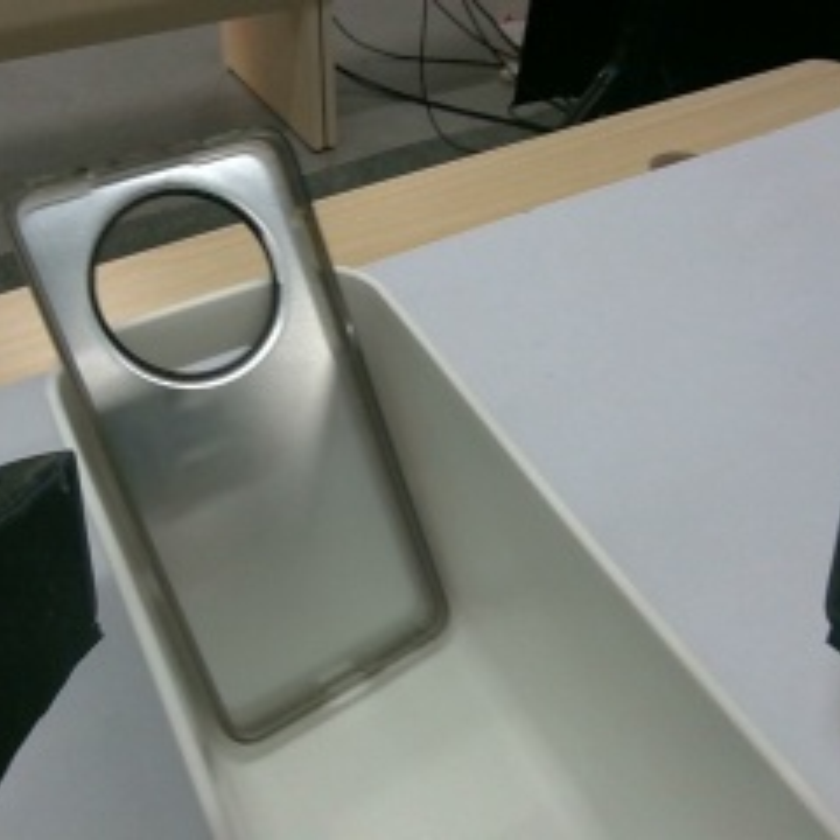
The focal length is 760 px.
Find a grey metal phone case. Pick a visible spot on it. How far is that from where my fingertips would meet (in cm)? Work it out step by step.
Where the fingertips would meet: pixel (462, 470), depth ≈ 11.4 cm
Grey metal phone case: pixel (246, 449), depth ≈ 22.3 cm
Ahead = object depth - fingertip depth = 22.3 - 11.4 = 10.9 cm
Right of the fingertips ≈ -5.4 cm
Down from the fingertips ≈ 0.1 cm
Total distance = √(ahead² + right² + down²) = √(10.9² + (-5.4)² + 0.1²) = 12.2 cm
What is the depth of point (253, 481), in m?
0.224
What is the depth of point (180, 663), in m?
0.218
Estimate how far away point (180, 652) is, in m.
0.218
